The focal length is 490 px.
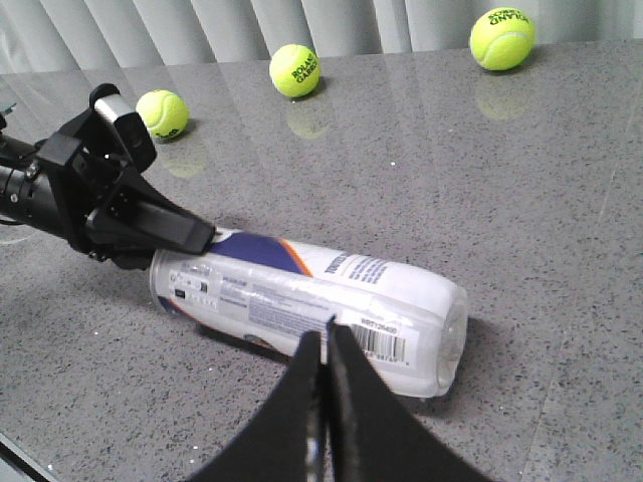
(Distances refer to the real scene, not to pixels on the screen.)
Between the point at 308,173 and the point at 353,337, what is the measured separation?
0.430 m

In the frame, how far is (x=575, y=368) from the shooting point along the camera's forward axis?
0.285 m

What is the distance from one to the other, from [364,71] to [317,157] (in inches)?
8.24

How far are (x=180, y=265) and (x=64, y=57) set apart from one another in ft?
3.350

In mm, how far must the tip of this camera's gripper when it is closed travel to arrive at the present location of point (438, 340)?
147

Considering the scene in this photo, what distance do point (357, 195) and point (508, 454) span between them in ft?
0.874

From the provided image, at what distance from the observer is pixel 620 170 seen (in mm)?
399

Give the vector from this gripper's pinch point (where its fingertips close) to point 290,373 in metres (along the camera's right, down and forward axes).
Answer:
(-0.008, -0.005, -0.025)

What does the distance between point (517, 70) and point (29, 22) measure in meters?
1.056

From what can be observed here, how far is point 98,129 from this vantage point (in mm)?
353

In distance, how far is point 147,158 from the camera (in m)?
0.389

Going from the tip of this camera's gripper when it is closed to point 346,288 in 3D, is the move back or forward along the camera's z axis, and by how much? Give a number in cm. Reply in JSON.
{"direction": "forward", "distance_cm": 16.4}

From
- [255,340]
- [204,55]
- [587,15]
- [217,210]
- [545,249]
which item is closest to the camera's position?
[255,340]

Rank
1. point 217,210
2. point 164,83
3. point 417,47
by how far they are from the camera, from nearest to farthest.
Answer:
point 217,210 < point 417,47 < point 164,83

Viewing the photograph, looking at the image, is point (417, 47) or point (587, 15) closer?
point (587, 15)

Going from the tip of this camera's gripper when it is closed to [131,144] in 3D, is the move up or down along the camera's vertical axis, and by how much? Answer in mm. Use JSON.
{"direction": "up", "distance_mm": 95}

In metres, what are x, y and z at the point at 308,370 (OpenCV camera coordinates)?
(-0.002, 0.026, 0.092)

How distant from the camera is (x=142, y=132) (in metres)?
0.372

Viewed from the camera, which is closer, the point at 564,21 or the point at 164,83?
the point at 564,21

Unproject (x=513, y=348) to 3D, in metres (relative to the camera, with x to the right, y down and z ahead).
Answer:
(0.120, 0.073, 0.305)

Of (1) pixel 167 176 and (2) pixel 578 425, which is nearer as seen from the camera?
(2) pixel 578 425

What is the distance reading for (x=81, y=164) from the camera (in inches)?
12.18

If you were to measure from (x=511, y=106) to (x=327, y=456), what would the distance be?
49.9 centimetres

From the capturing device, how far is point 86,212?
0.334 metres

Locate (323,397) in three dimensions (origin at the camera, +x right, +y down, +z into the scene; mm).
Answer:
(1, 31, 92)

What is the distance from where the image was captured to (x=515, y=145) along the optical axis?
0.463 meters

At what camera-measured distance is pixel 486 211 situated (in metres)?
0.405
